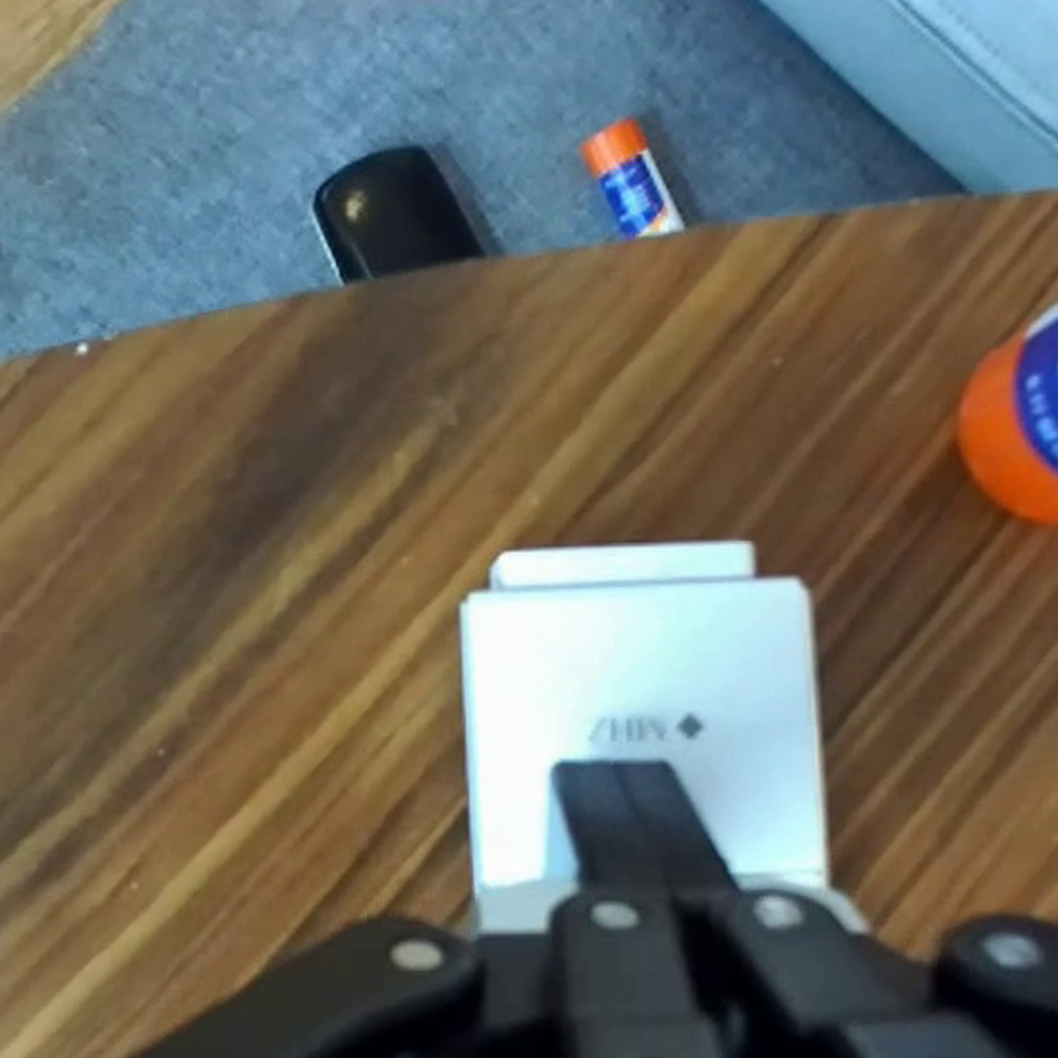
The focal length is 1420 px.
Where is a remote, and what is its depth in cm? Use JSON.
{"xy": [396, 215], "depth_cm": 65.1}
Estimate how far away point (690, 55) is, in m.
0.682
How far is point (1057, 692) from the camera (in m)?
0.190
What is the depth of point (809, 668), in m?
0.176
